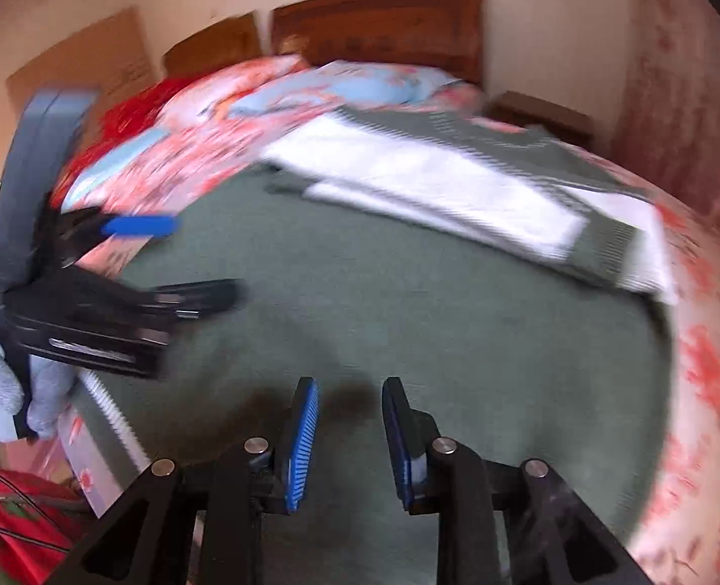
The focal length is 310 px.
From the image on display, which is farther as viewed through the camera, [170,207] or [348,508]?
[170,207]

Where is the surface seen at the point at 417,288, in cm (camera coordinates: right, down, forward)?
(3.0, -0.2, 16.2)

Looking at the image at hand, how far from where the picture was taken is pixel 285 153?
0.910 feet

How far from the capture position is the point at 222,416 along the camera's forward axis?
125mm

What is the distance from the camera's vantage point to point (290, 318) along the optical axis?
15.6cm

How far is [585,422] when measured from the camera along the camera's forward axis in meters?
0.100

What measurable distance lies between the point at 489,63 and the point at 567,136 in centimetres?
61.3

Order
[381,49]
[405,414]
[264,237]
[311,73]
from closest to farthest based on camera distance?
[405,414], [264,237], [311,73], [381,49]

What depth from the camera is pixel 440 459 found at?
0.229ft

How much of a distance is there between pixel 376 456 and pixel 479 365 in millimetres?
59

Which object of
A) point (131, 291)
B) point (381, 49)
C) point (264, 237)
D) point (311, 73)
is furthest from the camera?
point (381, 49)

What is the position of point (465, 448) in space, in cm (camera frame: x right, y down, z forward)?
(2.9, 4.2, 7.3)

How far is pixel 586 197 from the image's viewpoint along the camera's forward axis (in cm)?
19.4

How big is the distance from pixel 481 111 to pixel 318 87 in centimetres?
82.7

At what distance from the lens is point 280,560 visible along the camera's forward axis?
0.272ft

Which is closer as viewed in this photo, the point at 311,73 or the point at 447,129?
the point at 447,129

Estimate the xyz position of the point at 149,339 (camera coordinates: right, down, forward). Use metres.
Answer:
(-0.083, 0.018, 0.101)

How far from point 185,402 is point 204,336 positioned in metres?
0.039

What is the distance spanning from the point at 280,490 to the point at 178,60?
148.94 inches

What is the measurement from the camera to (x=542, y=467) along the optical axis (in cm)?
6.2

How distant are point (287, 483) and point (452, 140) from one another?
0.314 m

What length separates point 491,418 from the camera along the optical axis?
11.1 centimetres

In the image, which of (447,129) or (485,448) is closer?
(485,448)
